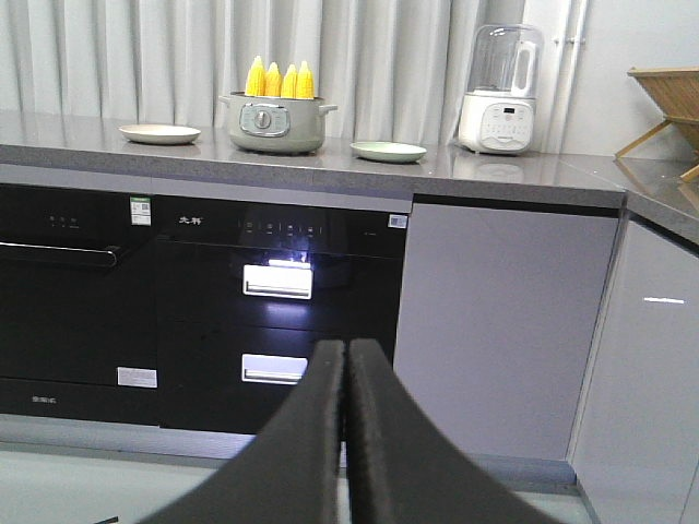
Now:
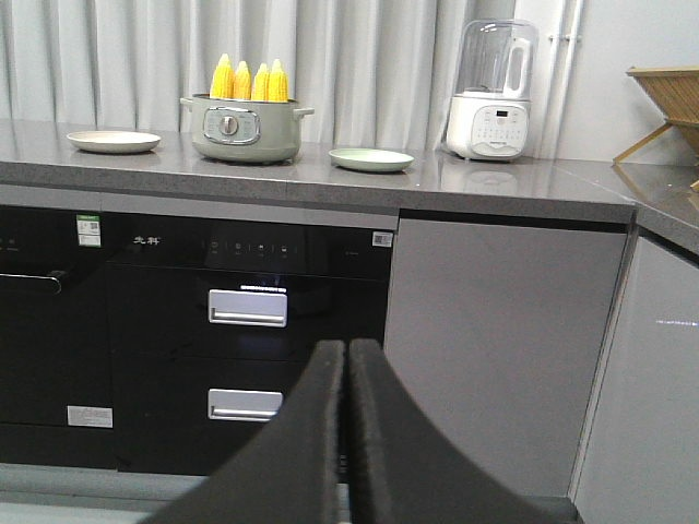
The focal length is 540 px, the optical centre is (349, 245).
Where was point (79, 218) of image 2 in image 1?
[132, 200]
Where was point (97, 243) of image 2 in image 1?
[148, 222]
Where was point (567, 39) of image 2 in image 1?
[572, 42]
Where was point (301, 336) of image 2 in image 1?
[325, 308]
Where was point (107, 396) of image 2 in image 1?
[152, 359]
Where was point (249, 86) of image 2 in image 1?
[279, 85]
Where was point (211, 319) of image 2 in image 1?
[245, 291]
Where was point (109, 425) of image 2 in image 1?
[154, 385]
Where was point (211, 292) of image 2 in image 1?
[245, 266]
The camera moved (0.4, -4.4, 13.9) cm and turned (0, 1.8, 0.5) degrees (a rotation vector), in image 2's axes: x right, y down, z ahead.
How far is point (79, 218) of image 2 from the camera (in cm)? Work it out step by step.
Match in image 1: (132, 200)
Lens distortion: small
With the camera's turn undone = (132, 200) rotated by (0, -1.8, -0.5) degrees = (112, 201)
Shift in x = 112 − 79 = 33 px
Pixels from centre = 112 − 349 = -237 px
Depth = (focal length × move right − pixels from centre × move ahead) ÷ shift = (540 × 0.4 − (-237) × 13.9) ÷ 33 = (216 − (-3294.3)) ÷ 33 = 3510.3 ÷ 33 = 106.4 cm
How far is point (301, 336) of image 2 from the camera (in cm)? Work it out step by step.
Match in image 1: (325, 308)
Lens distortion: small
With the camera's turn undone = (325, 308) rotated by (0, -1.8, -0.5) degrees = (309, 308)
Shift in y = 308 − 336 = -28 px
Pixels from centre = 308 − 245 = 63 px
Depth = (focal length × move down − pixels from centre × move ahead) ÷ shift = (540 × (-4.4) − 63 × 13.9) ÷ (-28) = (-2376 − 875.7) ÷ (-28) = -3251.7 ÷ (-28) = 116.1 cm
